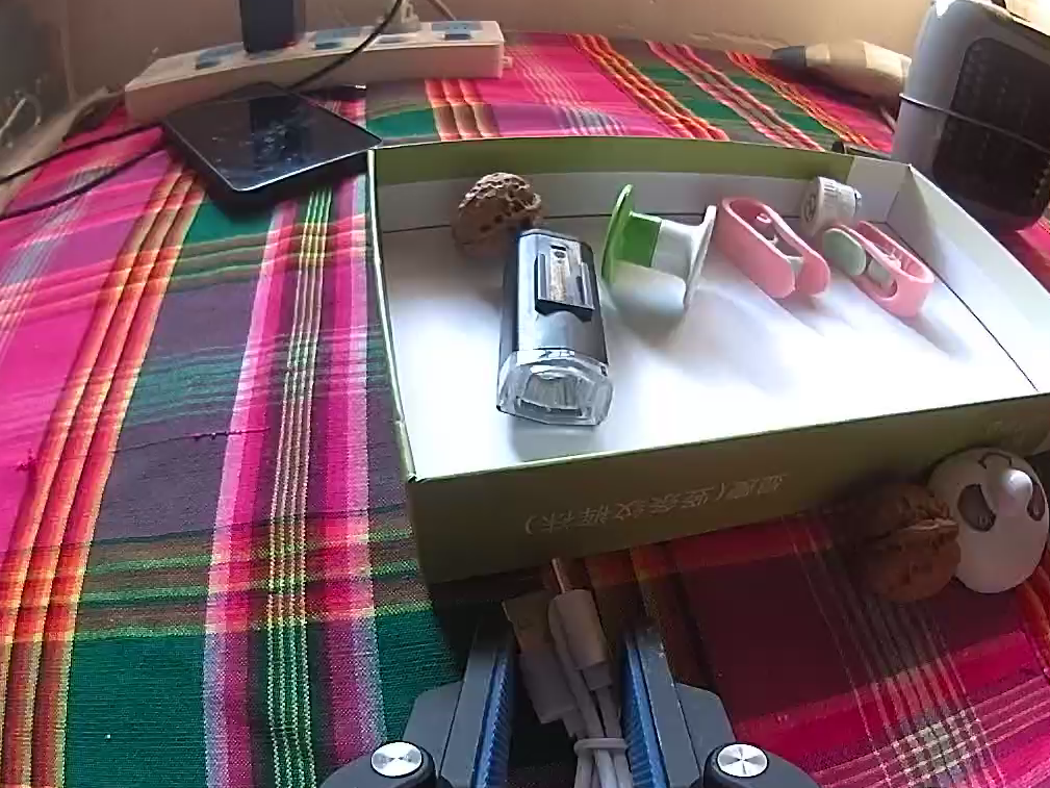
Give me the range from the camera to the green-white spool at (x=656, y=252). Estimated at 7 inches.
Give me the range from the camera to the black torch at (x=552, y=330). Estimated at 6 inches.
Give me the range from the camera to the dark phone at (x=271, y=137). Estimated at 10 inches.
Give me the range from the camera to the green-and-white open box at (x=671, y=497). Estimated at 5 inches.
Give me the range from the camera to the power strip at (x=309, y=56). Estimated at 12 inches.
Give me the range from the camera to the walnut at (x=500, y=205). Estimated at 7 inches.
